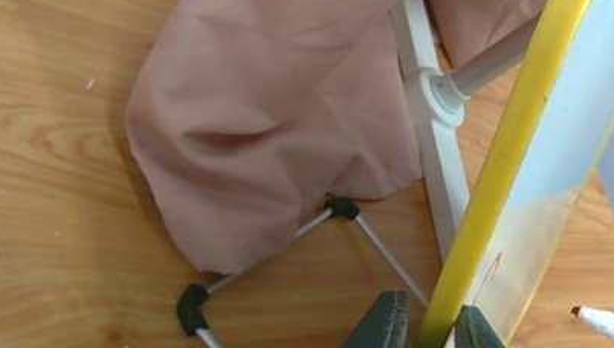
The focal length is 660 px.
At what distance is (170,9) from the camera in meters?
0.413

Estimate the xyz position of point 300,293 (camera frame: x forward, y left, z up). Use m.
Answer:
(0.376, 0.003, -0.068)

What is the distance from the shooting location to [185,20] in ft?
1.001

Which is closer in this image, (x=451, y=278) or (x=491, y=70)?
(x=451, y=278)

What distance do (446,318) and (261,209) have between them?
22.3cm

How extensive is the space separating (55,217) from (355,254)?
184mm

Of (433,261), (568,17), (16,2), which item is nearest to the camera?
(568,17)

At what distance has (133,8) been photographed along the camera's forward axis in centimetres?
39.5

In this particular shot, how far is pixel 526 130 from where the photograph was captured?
11.5 cm

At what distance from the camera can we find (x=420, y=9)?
0.592 m

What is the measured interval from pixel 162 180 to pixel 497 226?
0.223m

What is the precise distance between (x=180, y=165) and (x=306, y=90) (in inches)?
2.73

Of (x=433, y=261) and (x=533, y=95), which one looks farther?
(x=433, y=261)

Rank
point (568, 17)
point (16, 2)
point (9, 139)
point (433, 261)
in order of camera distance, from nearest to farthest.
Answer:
1. point (568, 17)
2. point (9, 139)
3. point (16, 2)
4. point (433, 261)

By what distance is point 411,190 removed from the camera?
0.499 meters

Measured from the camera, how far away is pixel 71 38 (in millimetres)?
356

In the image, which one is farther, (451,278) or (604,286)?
(604,286)

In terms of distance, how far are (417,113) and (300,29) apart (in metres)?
0.246

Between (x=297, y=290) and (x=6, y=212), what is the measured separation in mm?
149

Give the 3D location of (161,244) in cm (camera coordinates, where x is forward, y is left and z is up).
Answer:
(33.2, 6.8, -3.5)

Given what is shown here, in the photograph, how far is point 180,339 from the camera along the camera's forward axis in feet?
1.028

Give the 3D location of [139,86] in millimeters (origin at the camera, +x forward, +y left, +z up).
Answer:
(313, 71, 38)

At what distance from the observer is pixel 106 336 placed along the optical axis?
29.2cm
